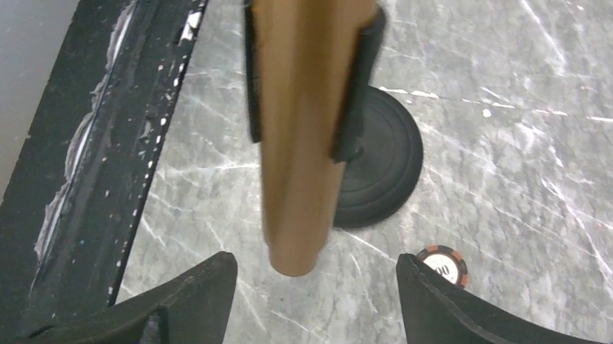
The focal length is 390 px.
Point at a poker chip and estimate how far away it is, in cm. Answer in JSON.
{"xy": [441, 257], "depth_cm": 28.3}
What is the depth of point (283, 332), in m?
0.280
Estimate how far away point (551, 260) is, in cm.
27.9
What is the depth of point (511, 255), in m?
0.281
